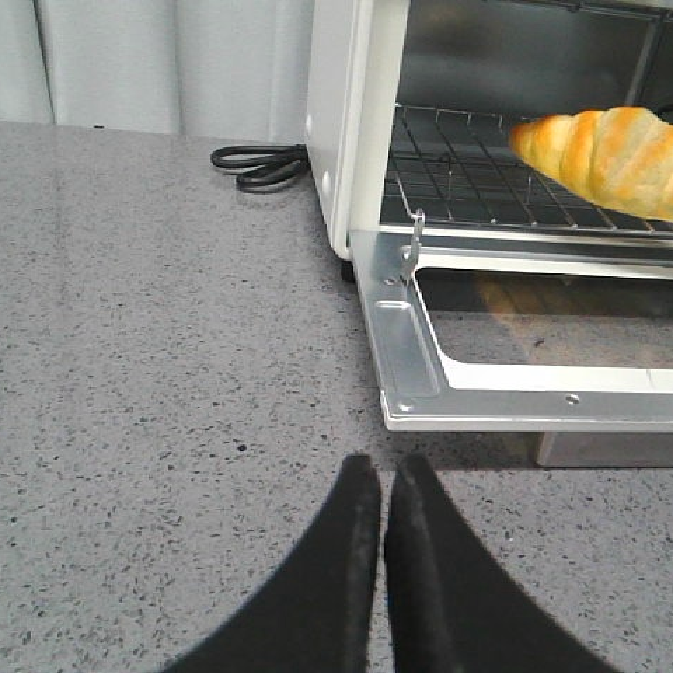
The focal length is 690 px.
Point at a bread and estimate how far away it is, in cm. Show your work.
Position in the image: (635, 164)
Edges: (633, 215), (659, 119)
Span in pixels = sqrt((659 - 633)**2 + (215 - 119)**2) = 99 px
Physical span ~ 5.5 cm
Distance from the camera = focal length * physical span / span in pixels = 690 * 5.5 / 99 = 38.3 cm
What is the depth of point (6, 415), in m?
0.297
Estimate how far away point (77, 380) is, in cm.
32.2
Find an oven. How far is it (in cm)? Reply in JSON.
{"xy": [530, 309], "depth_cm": 43.1}
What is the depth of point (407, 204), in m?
0.452
